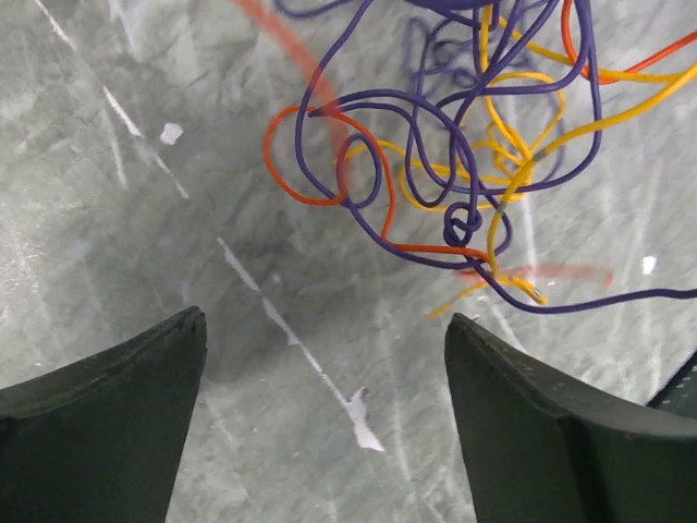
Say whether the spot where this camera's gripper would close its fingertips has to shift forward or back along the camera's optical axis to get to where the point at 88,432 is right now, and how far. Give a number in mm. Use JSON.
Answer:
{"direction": "back", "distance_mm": 71}

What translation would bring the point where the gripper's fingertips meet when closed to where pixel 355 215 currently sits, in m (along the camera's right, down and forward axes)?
(0.010, -0.036, 0.034)

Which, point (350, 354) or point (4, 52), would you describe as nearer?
point (4, 52)

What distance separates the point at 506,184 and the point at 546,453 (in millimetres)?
155

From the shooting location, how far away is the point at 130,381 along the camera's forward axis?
0.304 feet

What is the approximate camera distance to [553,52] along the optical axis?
8.18 inches

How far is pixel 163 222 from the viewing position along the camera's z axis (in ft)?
0.514

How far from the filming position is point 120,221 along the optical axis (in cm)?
15.1

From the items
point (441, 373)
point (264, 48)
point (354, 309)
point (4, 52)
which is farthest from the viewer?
point (441, 373)

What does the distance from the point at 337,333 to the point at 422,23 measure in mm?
126

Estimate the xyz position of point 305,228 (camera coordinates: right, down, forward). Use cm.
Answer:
(-1.6, -1.2, 17.6)

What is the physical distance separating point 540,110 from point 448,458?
0.537 ft

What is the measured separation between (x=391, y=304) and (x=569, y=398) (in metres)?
0.115

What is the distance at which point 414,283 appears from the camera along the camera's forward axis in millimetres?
197

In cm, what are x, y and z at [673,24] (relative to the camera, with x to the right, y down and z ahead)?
(16.4, -11.9, 23.6)

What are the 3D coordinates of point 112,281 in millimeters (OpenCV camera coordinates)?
(-77, 7, 153)

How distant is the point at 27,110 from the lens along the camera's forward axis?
138 mm

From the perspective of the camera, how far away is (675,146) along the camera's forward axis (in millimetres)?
248

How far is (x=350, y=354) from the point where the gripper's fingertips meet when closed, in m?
0.046

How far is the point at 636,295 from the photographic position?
0.251 m

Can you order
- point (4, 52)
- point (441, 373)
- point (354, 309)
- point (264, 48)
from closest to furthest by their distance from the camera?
point (4, 52) < point (264, 48) < point (354, 309) < point (441, 373)

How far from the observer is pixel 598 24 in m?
0.217

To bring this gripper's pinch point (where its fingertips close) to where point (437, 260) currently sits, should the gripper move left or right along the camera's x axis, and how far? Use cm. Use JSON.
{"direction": "right", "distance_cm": 4.5}

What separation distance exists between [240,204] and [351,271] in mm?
50

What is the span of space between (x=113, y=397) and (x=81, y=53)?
0.111 meters

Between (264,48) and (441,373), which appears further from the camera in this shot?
(441,373)
